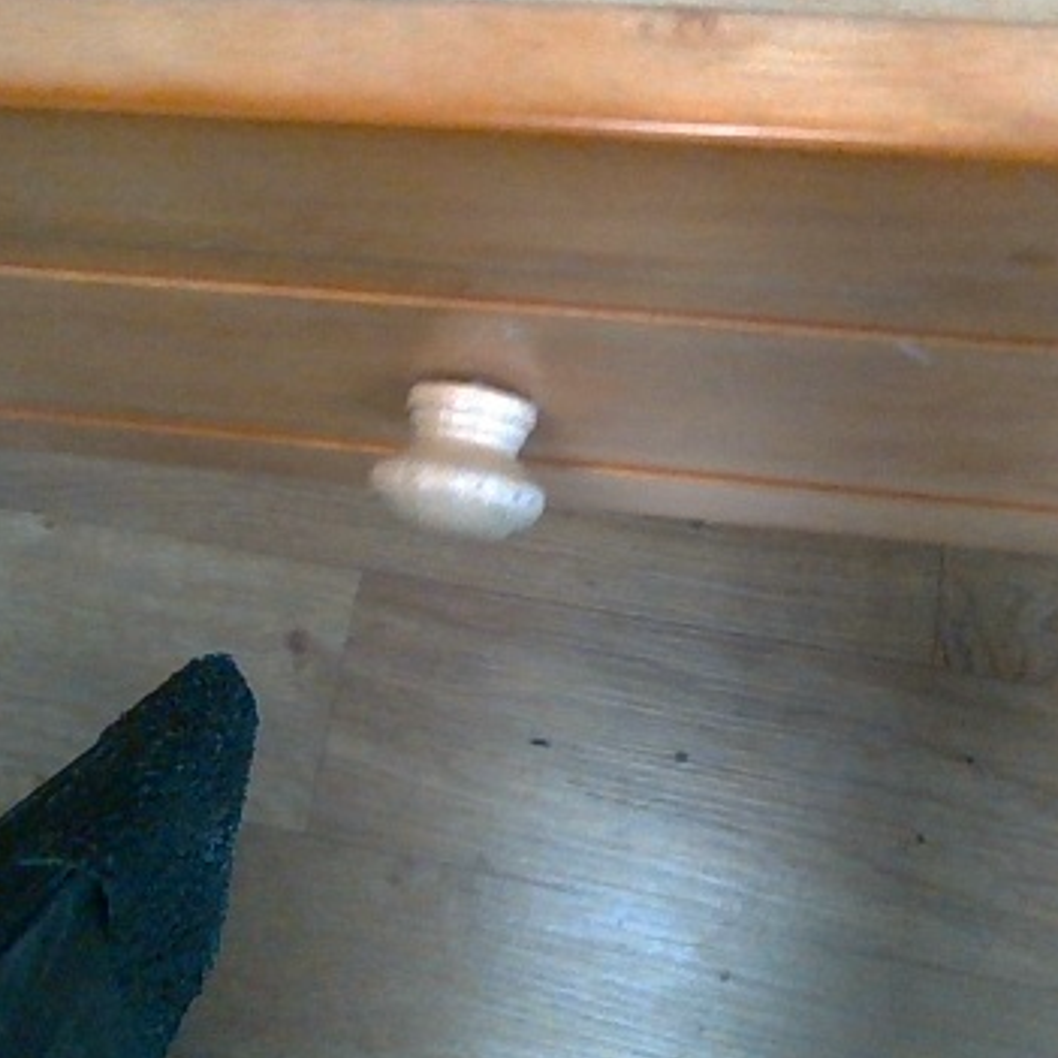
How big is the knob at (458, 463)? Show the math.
Real size ~ 2.1 cm
Edge pixels: (458, 381), (458, 535)
Size in the image = 535 - 381 = 154 px
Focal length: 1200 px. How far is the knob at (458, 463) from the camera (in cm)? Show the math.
Distance = focal length * real size / size in the image = 1200 * 2.1 / 154 = 16.4 cm
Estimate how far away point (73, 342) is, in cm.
18.0
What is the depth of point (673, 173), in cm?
10.8
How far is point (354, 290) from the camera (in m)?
0.146
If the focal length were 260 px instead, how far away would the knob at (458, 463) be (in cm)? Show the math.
Distance = focal length * real size / size in the image = 260 * 2.1 / 154 = 3.5 cm
